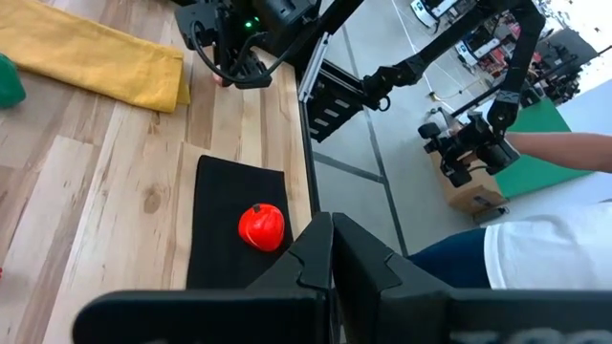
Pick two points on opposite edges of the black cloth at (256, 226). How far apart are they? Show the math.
Actual size: about 13.8 cm
Edge pixels: (194, 221), (291, 230)
Apparent size = sqrt((291 - 194)^2 + (230 - 221)^2) = 97 px
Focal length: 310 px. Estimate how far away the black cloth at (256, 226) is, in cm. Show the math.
Distance = focal length * actual size / apparent size = 310 * 13.8 / 97 = 44.1 cm
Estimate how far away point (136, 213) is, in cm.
35.4
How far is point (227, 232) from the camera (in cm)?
40.4
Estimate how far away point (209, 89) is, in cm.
52.5
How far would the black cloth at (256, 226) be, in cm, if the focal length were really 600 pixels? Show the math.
Distance = focal length * actual size / apparent size = 600 * 13.8 / 97 = 85.4 cm
